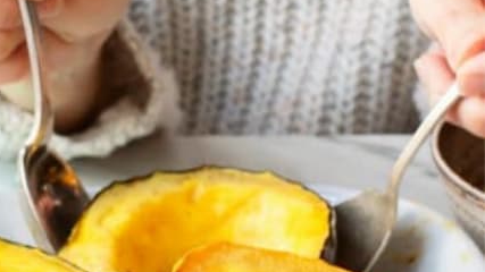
What depth does the camera see the metal spoon at (40, 161) at?
A) 1.042 m
B) 1.512 m
=> A
